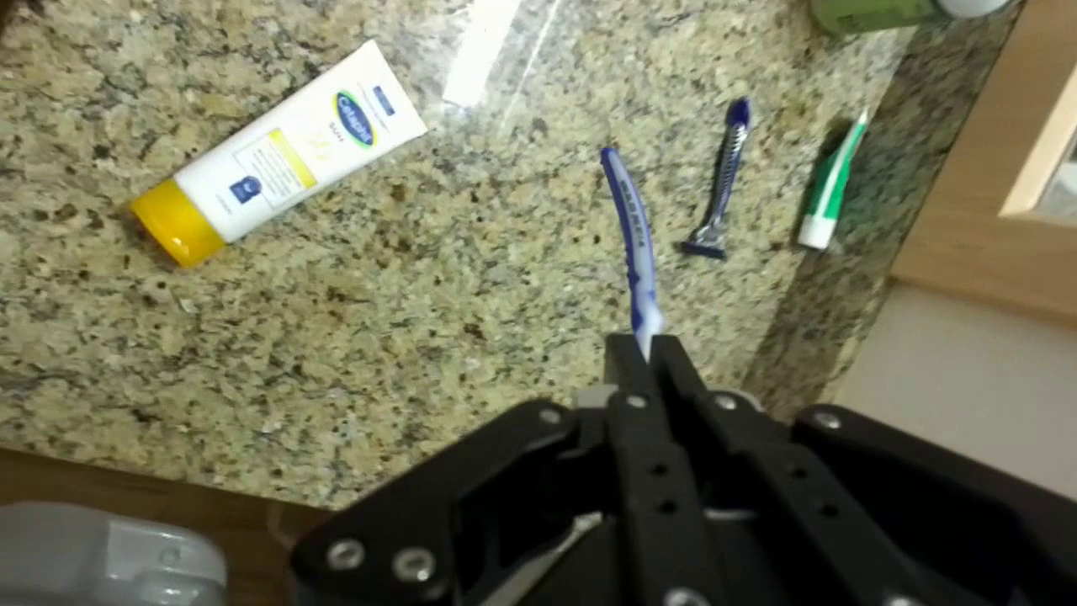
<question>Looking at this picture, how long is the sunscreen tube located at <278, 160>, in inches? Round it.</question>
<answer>6</answer>
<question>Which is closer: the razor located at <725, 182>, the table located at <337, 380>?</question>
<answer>table</answer>
